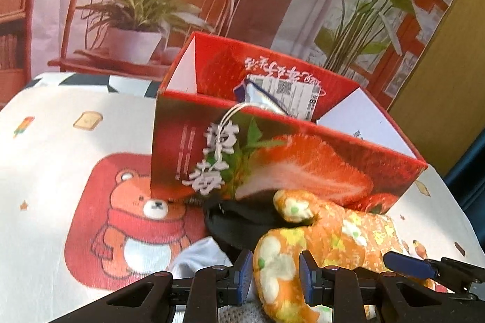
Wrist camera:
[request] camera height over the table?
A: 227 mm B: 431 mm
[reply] A
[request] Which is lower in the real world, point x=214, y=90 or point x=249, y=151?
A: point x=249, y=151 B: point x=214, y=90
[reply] B
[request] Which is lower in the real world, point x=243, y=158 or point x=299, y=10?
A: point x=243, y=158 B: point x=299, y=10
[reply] A
